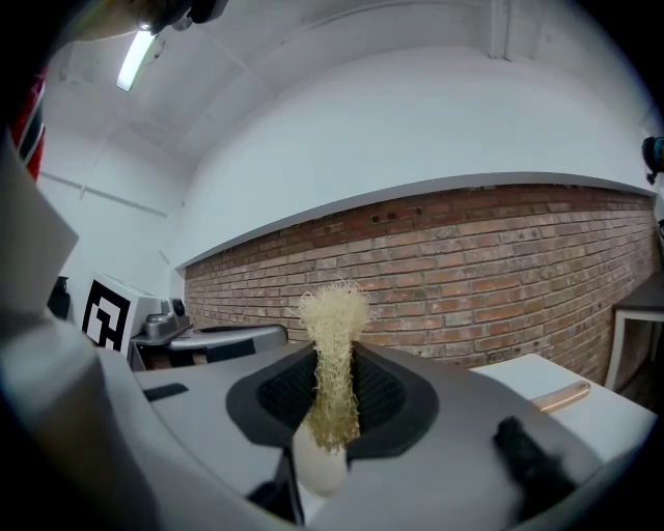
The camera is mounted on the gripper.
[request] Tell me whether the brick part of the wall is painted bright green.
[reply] No, it's reddish-brown.
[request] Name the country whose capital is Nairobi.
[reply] Kenya
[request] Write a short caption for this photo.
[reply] A gripper by a brick wall with a pale fibrous bundle
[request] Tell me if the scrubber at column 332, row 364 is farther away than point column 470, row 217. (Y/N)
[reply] N.
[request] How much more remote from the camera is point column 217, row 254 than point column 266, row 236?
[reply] Around 255 millimeters.
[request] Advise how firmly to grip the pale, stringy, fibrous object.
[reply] Gently but securely, without crushing its fibers.
